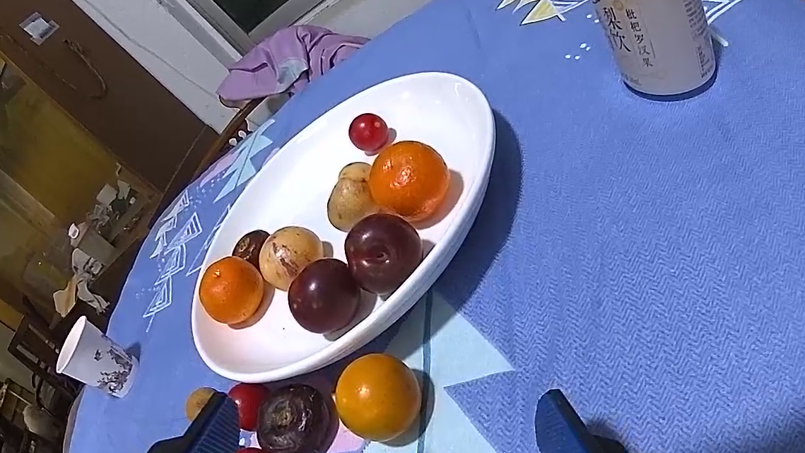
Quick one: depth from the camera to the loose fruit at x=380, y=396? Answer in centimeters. 17
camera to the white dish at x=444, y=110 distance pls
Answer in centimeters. 29
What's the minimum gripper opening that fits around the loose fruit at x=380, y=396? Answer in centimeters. 4
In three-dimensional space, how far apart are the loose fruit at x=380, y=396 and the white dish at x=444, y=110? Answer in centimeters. 21
